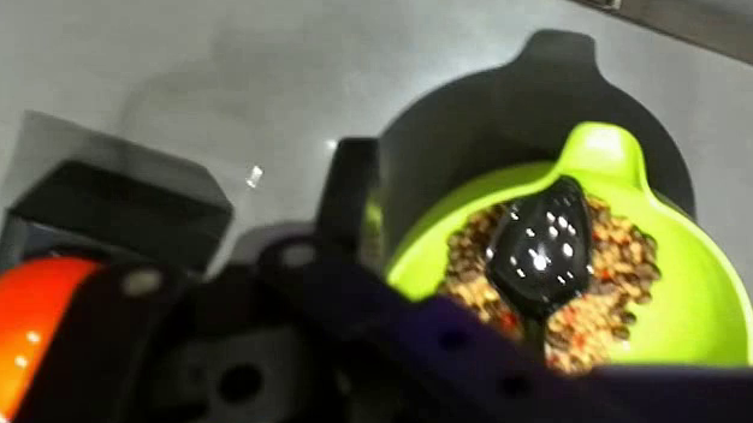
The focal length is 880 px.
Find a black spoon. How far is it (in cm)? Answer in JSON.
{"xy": [539, 248], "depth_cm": 45.9}
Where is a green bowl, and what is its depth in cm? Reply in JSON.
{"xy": [694, 329], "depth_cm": 47.3}
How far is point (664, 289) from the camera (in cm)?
47.8
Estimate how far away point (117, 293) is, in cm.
10.3
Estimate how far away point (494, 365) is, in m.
0.09
